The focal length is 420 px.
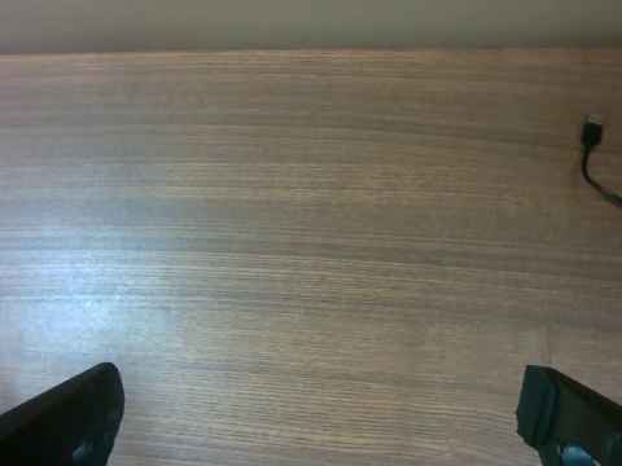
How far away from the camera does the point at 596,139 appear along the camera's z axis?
0.378 metres

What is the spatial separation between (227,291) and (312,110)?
19.7 cm

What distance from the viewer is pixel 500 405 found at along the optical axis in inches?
12.39

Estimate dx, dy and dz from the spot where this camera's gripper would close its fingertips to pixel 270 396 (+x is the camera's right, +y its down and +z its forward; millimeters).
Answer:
(-36, 96, 241)

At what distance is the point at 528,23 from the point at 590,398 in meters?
0.446

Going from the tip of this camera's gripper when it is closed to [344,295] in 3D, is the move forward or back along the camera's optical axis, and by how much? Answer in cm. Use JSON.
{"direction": "forward", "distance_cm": 26.2}

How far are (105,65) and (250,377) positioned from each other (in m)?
0.376

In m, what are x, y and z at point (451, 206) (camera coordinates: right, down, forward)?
(0.127, -0.024, 0.374)

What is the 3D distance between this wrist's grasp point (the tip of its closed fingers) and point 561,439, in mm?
48

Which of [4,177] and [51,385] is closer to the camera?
[51,385]

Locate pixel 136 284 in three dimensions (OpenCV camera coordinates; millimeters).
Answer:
(-155, 46, 380)

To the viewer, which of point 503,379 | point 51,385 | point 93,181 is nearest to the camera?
point 503,379

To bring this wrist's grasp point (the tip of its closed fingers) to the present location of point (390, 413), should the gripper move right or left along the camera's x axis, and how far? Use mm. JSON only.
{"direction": "right", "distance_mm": 58}

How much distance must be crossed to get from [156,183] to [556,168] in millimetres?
378

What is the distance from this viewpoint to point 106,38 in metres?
0.472

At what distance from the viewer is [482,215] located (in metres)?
0.368

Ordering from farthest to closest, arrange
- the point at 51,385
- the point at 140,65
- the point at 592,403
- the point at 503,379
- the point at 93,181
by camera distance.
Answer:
1. the point at 140,65
2. the point at 93,181
3. the point at 51,385
4. the point at 503,379
5. the point at 592,403

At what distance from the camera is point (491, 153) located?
0.387 m

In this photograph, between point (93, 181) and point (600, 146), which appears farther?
point (93, 181)

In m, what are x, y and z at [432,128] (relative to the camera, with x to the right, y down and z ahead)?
(0.118, -0.101, 0.402)

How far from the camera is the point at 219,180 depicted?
40.7cm

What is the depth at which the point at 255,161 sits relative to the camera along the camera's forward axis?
410mm

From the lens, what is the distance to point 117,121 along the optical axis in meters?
0.444

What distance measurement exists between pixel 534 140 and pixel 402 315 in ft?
0.690

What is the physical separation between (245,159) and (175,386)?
0.213 m

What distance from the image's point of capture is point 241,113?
1.415ft
